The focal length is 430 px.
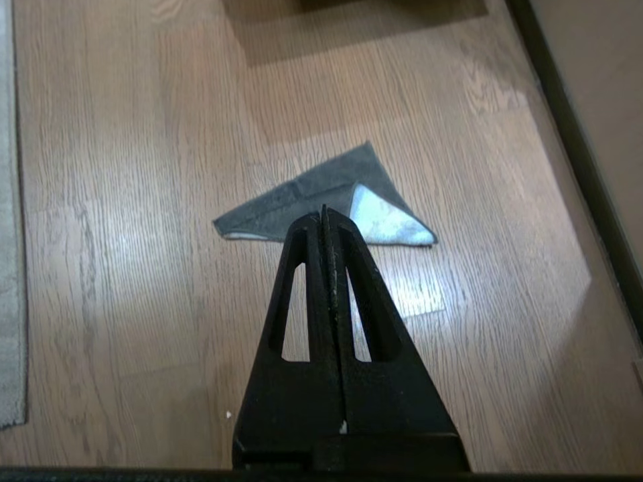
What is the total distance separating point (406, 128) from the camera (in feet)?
2.418

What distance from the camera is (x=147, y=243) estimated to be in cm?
67.6

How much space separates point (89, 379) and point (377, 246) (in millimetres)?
488

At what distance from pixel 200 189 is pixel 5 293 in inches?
14.01

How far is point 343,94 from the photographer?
748mm

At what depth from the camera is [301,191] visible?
0.697 meters

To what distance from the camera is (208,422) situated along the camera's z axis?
2.029 feet

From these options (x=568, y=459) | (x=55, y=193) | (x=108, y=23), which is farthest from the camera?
(x=108, y=23)

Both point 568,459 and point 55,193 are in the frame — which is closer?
point 568,459

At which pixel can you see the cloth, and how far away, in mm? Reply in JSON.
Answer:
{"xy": [311, 193], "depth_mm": 694}

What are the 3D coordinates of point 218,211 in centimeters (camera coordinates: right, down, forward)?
(-17.3, -5.0, 69.1)

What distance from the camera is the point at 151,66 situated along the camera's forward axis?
2.472 ft

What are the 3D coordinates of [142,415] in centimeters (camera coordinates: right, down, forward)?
(-27.1, 26.1, 61.8)

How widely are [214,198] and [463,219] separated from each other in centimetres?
40.2

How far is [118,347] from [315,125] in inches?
18.97

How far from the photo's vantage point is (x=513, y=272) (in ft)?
2.227

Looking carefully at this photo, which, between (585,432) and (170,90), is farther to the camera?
(170,90)

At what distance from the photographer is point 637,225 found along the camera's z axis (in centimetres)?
61.8
